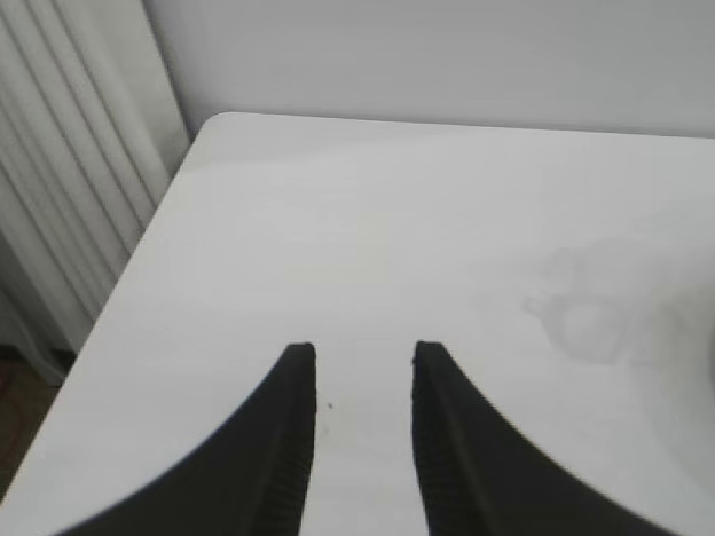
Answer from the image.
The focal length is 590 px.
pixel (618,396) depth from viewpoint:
17.2 in
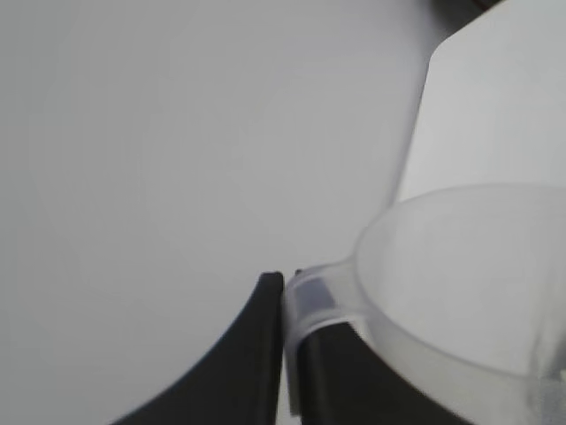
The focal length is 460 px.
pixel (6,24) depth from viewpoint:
16.0 in
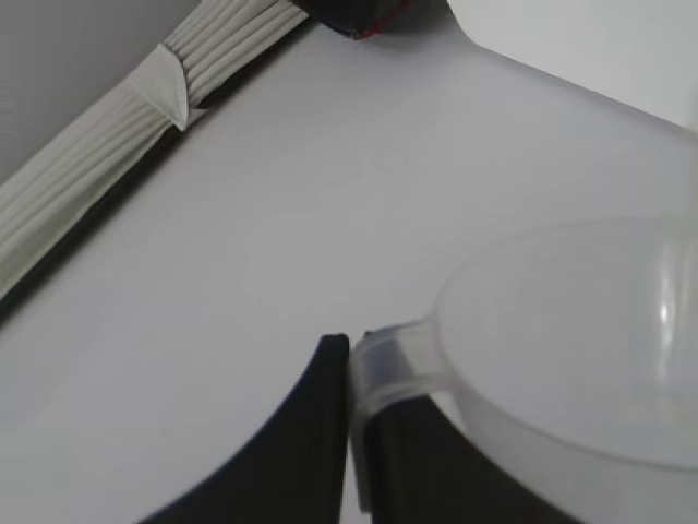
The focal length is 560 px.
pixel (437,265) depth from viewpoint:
18.4 in
